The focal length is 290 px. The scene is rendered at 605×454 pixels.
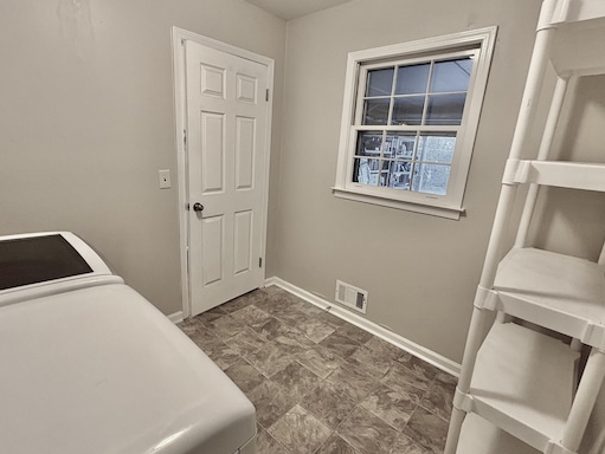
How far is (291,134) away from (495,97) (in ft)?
4.78

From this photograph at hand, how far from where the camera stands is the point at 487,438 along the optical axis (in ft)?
4.69

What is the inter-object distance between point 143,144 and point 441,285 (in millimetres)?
2091

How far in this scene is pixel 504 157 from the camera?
1.61 m

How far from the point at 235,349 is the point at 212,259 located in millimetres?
720

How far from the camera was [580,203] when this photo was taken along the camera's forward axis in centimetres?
143

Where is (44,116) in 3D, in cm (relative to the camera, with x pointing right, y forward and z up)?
(-130, 137, 56)

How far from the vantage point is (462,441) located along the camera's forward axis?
1.42 meters

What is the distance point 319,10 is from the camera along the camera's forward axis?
7.04ft

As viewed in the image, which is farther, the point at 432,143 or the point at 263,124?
the point at 263,124

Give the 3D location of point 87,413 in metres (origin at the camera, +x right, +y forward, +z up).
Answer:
(-0.35, 0.46, -0.30)

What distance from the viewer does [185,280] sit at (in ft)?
7.15

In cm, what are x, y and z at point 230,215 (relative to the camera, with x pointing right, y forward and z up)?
(-61, 236, 10)

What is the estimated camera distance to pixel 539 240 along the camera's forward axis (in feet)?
5.09

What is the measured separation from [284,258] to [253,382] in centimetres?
127

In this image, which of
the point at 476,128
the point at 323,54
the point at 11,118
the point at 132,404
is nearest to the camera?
the point at 132,404

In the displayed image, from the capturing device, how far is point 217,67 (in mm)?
1971

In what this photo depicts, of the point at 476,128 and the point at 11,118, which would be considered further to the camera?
the point at 476,128

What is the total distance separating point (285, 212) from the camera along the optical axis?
2732 mm

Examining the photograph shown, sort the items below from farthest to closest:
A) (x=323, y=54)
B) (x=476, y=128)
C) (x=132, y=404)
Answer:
(x=323, y=54) → (x=476, y=128) → (x=132, y=404)

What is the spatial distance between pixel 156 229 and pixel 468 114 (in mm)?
2077

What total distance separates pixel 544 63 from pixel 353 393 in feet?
5.58

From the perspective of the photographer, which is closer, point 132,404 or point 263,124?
point 132,404
